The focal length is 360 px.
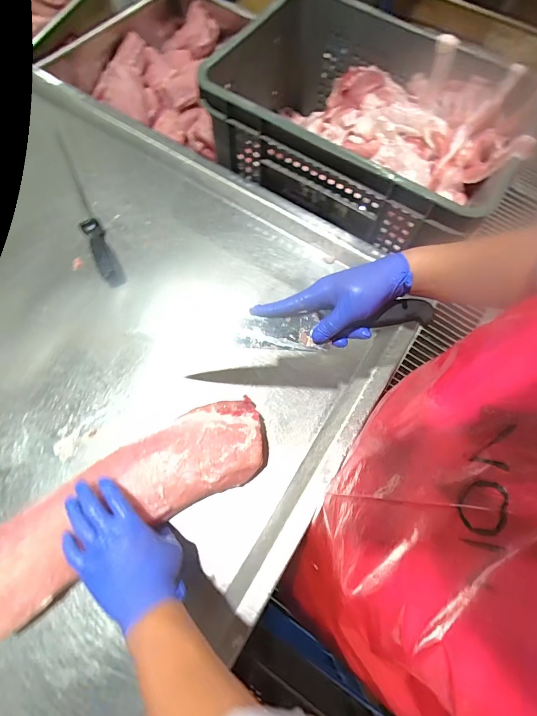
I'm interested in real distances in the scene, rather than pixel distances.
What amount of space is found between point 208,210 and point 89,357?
34.2cm

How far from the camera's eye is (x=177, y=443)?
0.50 meters

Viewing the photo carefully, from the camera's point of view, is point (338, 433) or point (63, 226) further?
point (63, 226)

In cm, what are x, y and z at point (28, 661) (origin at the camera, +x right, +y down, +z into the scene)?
(-30.6, 38.6, 46.3)

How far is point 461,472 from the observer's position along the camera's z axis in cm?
23.5

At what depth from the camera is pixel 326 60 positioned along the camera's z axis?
77.2 cm

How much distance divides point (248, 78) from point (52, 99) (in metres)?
0.43

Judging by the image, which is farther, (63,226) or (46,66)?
(46,66)

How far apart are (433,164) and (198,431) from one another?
63.7 centimetres

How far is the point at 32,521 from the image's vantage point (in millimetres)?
479

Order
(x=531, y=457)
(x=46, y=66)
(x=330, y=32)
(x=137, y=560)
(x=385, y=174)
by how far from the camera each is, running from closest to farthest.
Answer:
(x=531, y=457)
(x=137, y=560)
(x=385, y=174)
(x=330, y=32)
(x=46, y=66)

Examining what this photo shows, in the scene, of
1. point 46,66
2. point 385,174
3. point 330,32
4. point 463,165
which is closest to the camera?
point 385,174

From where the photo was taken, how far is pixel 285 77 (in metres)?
0.83

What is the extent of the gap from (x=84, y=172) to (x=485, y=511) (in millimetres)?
825

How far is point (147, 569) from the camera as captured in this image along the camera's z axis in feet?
1.32

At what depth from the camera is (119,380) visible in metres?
0.58

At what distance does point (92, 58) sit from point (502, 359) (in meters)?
1.51

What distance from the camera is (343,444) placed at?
52.7 cm

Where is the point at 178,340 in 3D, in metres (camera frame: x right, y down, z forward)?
(-0.149, -0.030, 0.606)

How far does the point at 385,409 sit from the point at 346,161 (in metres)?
0.38

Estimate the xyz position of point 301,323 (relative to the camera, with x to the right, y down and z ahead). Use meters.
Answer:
(0.040, -0.041, 0.440)

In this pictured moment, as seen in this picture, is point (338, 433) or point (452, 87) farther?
point (452, 87)

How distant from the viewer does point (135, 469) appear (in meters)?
0.49
